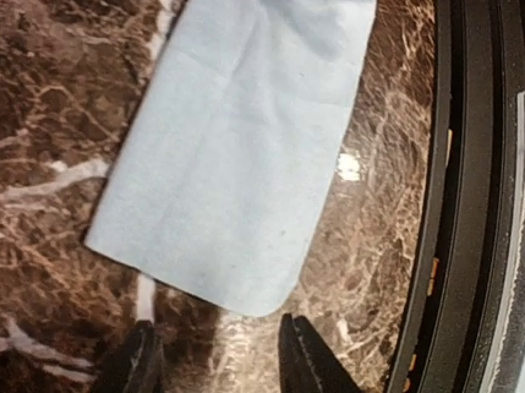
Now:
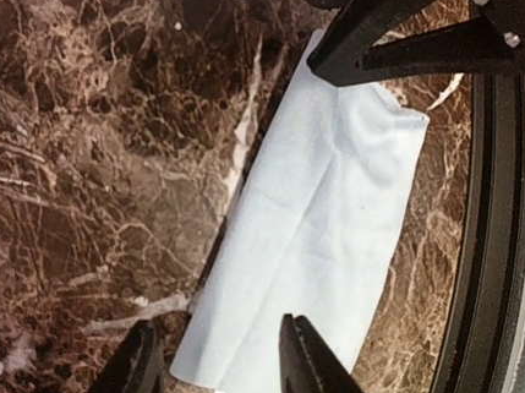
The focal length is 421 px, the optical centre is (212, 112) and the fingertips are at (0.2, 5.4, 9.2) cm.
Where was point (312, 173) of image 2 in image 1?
[239, 33]
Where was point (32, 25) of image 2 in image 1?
out of view
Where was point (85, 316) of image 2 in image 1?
[3, 182]
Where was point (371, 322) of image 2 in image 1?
[323, 207]
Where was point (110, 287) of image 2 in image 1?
[29, 150]
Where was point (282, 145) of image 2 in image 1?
[205, 5]
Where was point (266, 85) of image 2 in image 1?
out of view
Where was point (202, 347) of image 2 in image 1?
[120, 216]
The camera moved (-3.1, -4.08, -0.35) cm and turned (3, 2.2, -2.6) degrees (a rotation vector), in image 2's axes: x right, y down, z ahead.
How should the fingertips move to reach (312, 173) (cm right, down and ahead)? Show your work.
Same point in image 1: (239, 33)
Lens distortion: small
Without the rotation = (239, 33) rotated by (-3, -2.2, 2.6) degrees = (226, 57)
Parallax in y = 57 − 173 = -116 px
Pixels from centre = 57 − 112 = -55 px
Depth = (focal length × move down − pixels from centre × move ahead) / parallax = (421 × (-4.08) − (-55) × (-0.35)) / (-116) = (-1717.68 − 19.25) / (-116) = -1736.93 / (-116) = 15.0 cm
Right of the camera = (x − centre x) × depth / focal length = (312 − 212) × 15.0 / 421 = 3.6 cm
Down from the camera = (y − centre y) × depth / focal length = (173 − 112) × 15.0 / 421 = 2.2 cm
Offset = (right, down, depth) − fingertips = (3.6, 2.2, 15.0) − (0.2, 5.4, 9.2) = (3.4, -3.2, 5.8) cm
Would the fingertips close on that exact spot? no
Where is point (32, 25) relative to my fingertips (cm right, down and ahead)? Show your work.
Same point in image 1: out of view, so can't triangulate
Depth ≈ 14.1 cm
Right of the camera ≈ -6.5 cm
Down from the camera ≈ -3.2 cm
Offset = (right, down, depth) − fingertips = (-6.5, -3.2, 14.1) − (0.2, 5.4, 9.2) = (-6.7, -8.6, 4.9) cm
Would the fingertips close on that exact spot? no
